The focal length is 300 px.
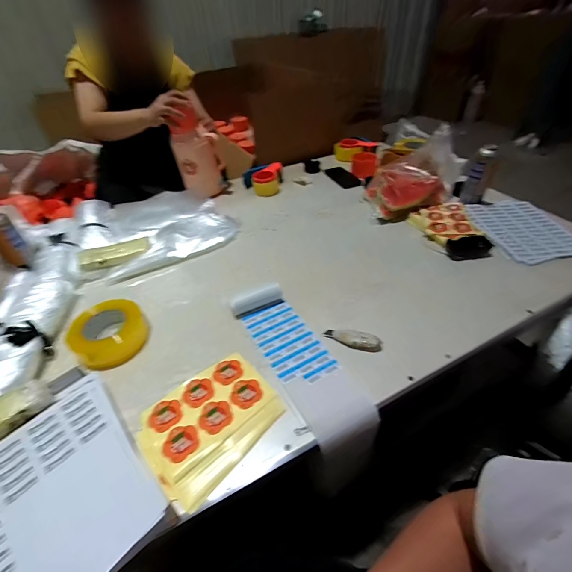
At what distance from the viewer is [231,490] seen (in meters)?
0.428

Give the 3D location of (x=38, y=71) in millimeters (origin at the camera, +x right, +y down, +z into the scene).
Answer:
(-1530, -1326, 1875)

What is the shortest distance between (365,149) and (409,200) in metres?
0.457

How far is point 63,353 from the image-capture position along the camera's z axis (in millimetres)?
601

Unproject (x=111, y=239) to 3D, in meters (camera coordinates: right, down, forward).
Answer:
(-0.487, -0.131, 0.848)

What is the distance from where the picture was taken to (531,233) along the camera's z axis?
816 mm

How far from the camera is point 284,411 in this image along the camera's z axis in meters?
0.491

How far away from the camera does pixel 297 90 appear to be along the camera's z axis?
115.0cm

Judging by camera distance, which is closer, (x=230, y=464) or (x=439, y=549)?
(x=439, y=549)

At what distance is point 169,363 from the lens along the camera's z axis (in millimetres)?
579

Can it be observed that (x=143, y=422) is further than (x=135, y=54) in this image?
No

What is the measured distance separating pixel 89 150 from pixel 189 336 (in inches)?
55.63

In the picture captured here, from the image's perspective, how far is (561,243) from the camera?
775mm

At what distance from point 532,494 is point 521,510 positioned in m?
0.016

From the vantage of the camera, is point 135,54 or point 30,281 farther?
point 135,54

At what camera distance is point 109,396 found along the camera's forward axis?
19.65 inches

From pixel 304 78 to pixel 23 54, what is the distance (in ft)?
6.120

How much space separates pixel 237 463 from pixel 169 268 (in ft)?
1.665

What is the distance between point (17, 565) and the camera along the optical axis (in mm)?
344

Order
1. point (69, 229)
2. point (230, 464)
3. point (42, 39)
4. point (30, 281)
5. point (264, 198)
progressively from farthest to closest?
point (42, 39) > point (264, 198) > point (69, 229) > point (30, 281) > point (230, 464)

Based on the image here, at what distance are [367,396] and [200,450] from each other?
278mm

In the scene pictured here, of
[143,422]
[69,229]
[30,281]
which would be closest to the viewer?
[143,422]

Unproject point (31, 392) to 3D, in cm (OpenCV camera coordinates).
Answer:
(-40.3, 16.8, 48.1)
